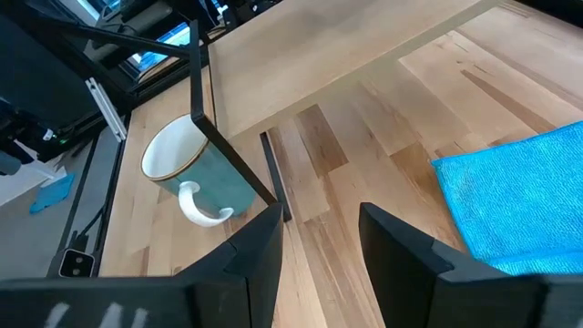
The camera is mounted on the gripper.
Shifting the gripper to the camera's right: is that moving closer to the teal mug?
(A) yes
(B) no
(B)
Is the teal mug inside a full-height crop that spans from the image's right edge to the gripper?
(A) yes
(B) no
(B)
